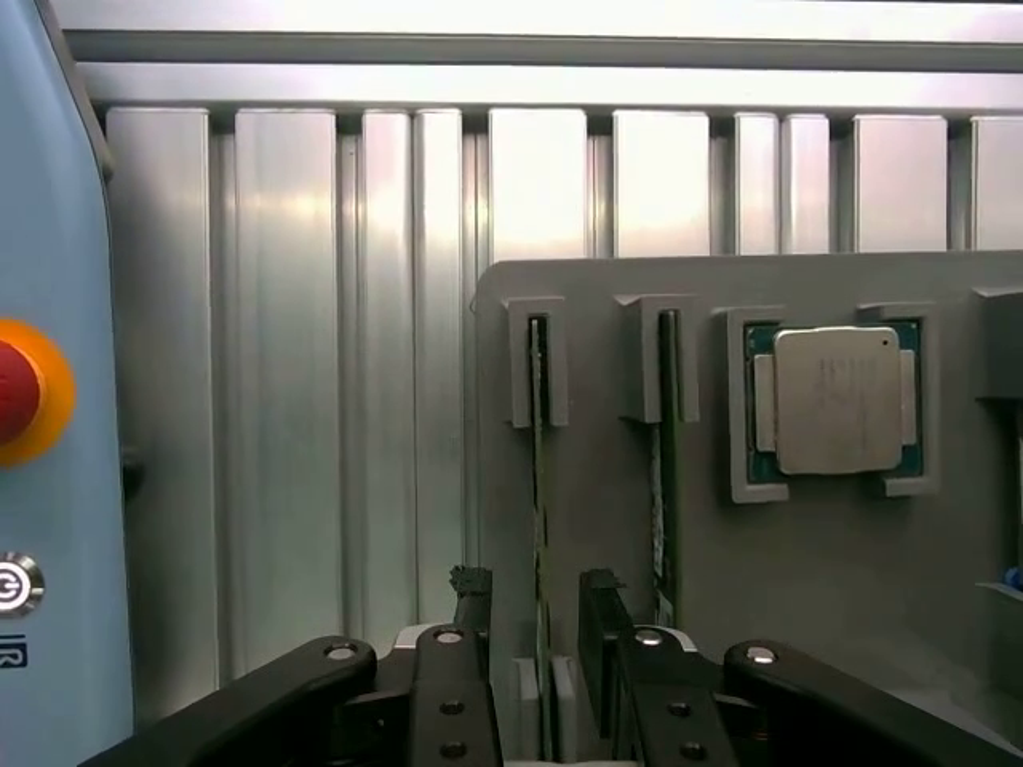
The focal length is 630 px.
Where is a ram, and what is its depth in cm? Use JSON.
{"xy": [539, 480], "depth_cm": 17.6}
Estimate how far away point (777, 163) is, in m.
0.205
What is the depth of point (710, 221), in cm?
20.4
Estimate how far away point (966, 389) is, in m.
0.200
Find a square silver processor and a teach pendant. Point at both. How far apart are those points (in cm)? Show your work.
Square silver processor: at (836, 400), depth ≈ 18.4 cm
Teach pendant: at (64, 400), depth ≈ 15.7 cm
Offset across the image ≈ 20.8 cm
Depth offset = 18.4 - 15.7 = 2.7 cm
Distance = √(offset across the image² + depth offset²) = √(20.8² + 2.7²) = 21.0 cm
